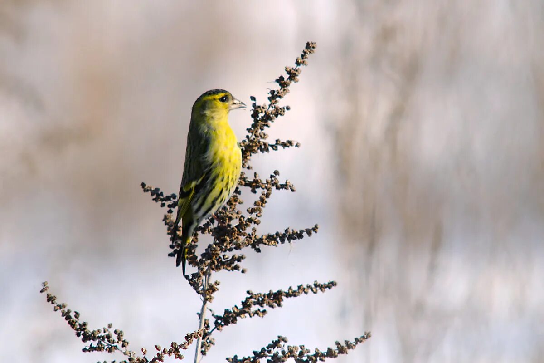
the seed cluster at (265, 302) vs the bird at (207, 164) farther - the bird
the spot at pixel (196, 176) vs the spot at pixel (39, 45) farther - the spot at pixel (39, 45)
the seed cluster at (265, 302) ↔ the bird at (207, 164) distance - 0.16 metres
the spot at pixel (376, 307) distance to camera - 0.47 metres
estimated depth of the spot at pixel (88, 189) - 0.76 metres
